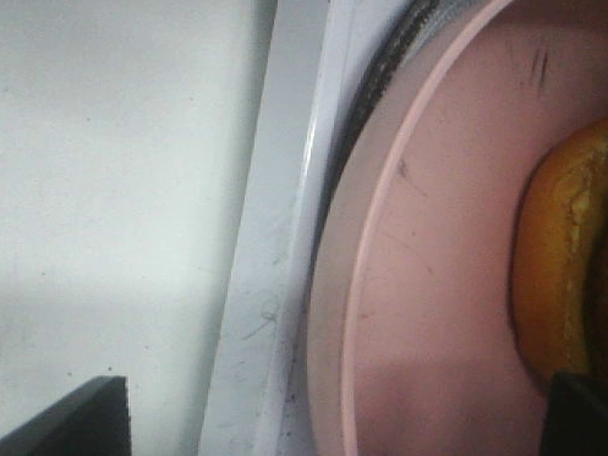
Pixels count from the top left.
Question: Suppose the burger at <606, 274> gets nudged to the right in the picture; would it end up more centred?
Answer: no

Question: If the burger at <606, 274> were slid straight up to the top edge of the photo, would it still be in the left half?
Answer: no

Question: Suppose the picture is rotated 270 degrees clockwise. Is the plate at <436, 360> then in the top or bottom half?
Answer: top

